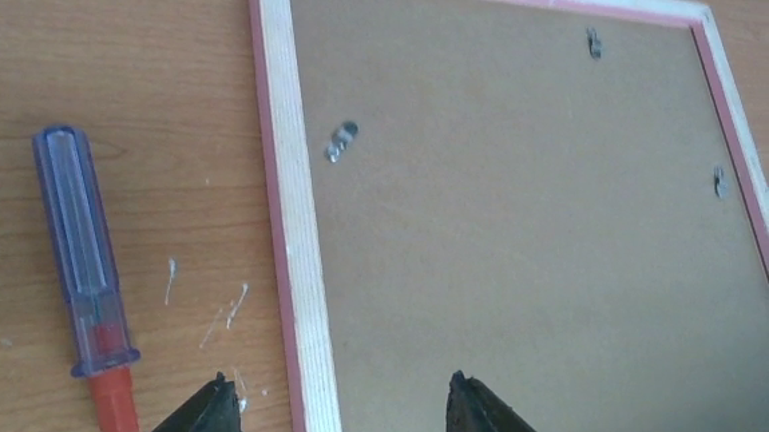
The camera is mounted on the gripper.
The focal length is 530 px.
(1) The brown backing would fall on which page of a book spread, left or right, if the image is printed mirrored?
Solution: left
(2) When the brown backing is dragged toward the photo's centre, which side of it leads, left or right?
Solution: left
